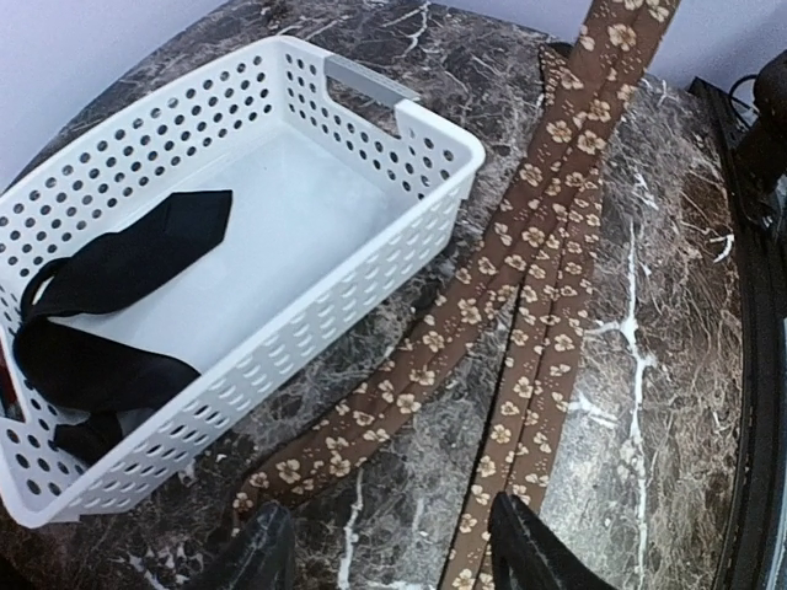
Operator: Where's the white basket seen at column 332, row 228 relative to the claw, left or right?
A: left
B: right
Robot: A: left
Operator: How far does the TCP still need to travel forward to reach the level of the white basket?
A: 14.9 cm
B: 43.7 cm
C: 21.4 cm
D: 30.6 cm
Robot: C: 21.4 cm
